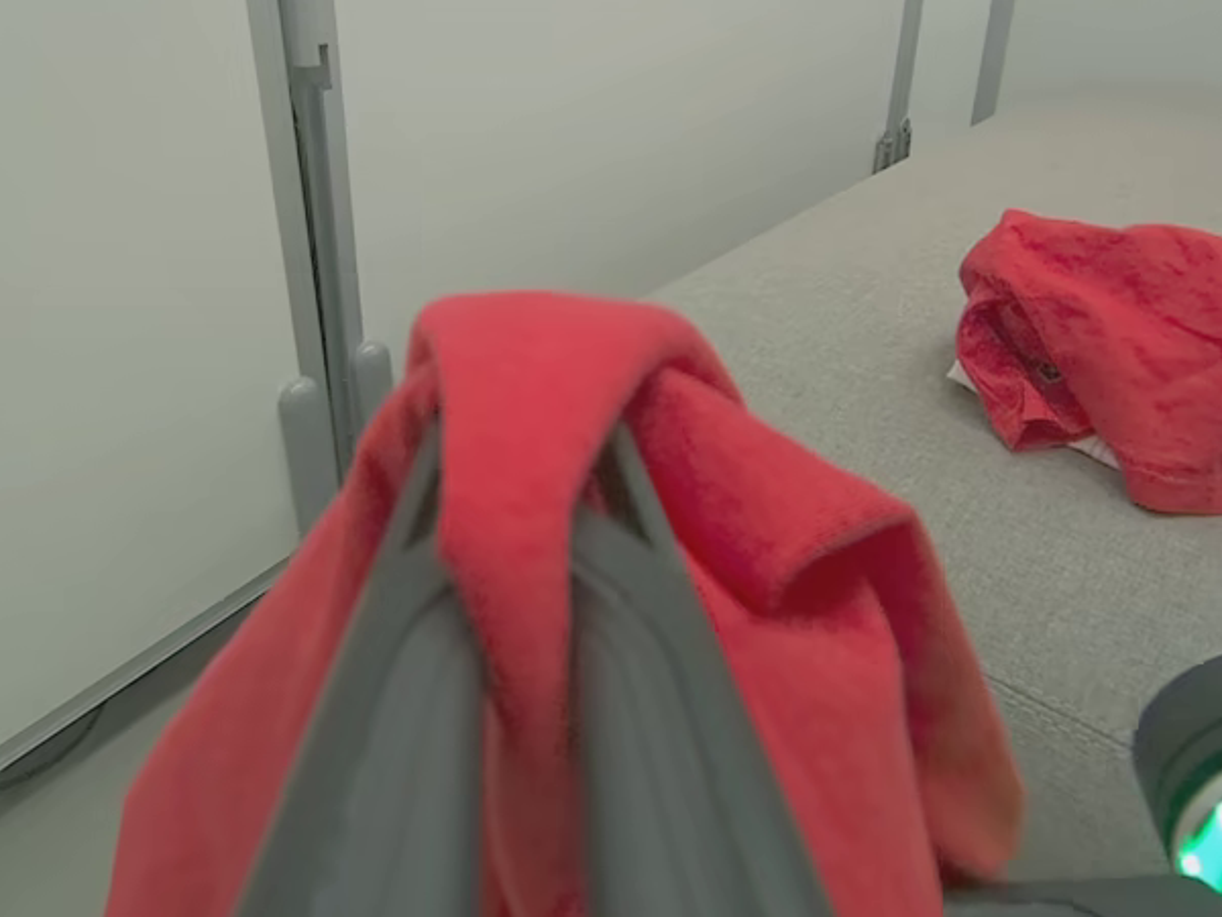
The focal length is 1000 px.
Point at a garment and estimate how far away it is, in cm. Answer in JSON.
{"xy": [1153, 337], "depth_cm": 46.1}
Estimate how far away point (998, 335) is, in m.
0.52
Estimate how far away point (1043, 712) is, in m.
0.39
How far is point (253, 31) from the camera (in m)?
0.71
